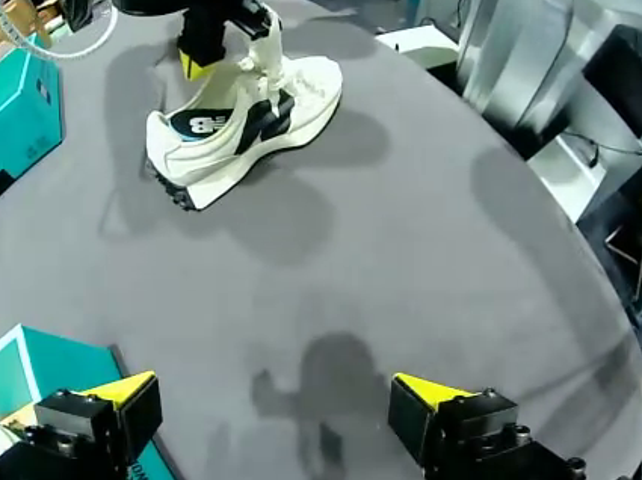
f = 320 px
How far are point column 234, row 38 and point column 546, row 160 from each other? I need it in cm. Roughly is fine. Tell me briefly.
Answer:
Roughly 84 centimeters in a straight line.
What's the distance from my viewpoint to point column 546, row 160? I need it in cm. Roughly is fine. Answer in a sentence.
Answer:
That's 72 centimeters.
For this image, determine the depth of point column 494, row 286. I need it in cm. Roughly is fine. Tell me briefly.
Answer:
33 centimeters, roughly.
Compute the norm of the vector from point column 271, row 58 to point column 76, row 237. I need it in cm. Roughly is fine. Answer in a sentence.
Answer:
It's about 34 centimeters.
